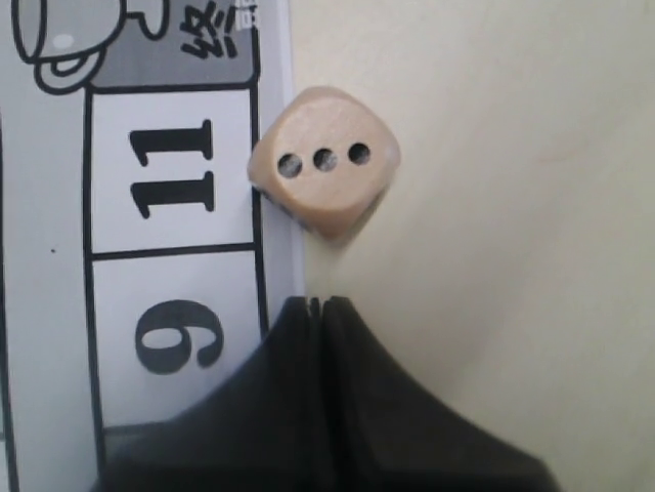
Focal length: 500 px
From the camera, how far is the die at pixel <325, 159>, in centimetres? 11.2cm
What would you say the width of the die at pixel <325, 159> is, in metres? 0.028m
